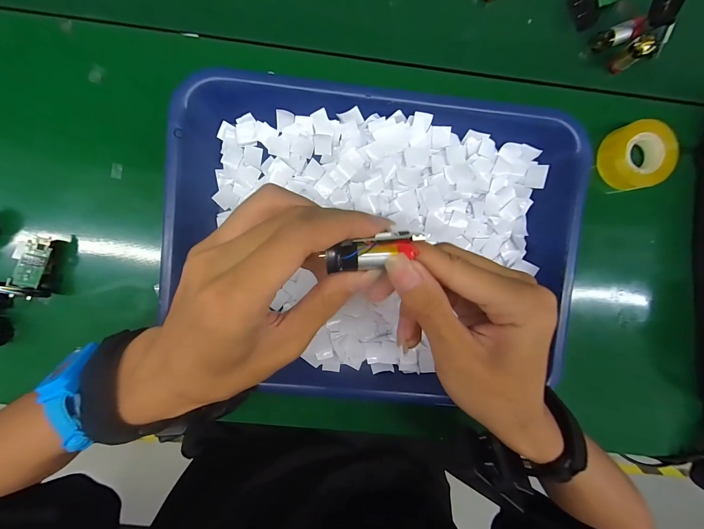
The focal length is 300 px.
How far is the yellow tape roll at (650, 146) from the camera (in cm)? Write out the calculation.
Opposite edges: (596, 155), (679, 154)
Actual span ≈ 7.5 cm
Apparent span = √((679 - 596)² + (155 - 154)²) = 83 px
Distance from the camera = focal length × actual span / apparent span = 300 × 7.5 / 83 = 27.1 cm
